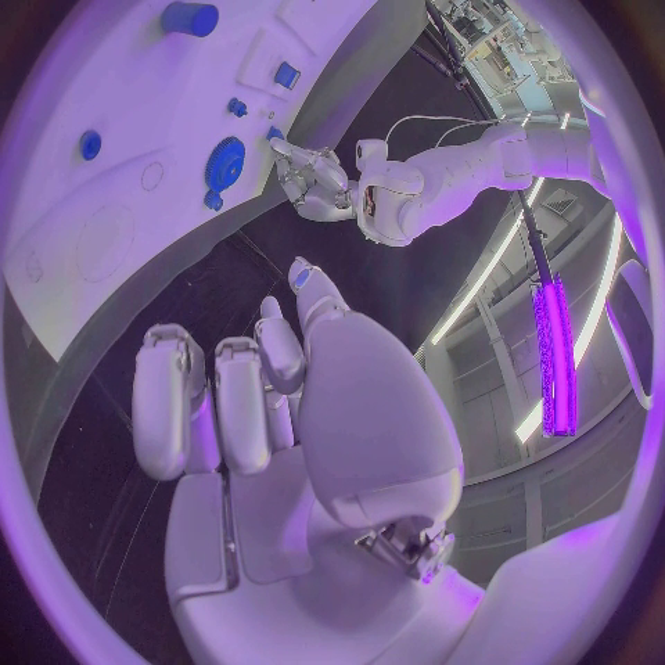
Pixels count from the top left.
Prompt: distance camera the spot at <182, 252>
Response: Maybe 8.6 in.

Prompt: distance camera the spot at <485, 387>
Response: Maybe 79.8 in.

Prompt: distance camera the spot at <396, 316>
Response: Maybe 46.8 in.

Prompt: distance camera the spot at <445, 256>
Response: Maybe 39.7 in.

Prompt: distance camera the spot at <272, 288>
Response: Maybe 35.8 in.

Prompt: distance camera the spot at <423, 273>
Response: Maybe 41.7 in.

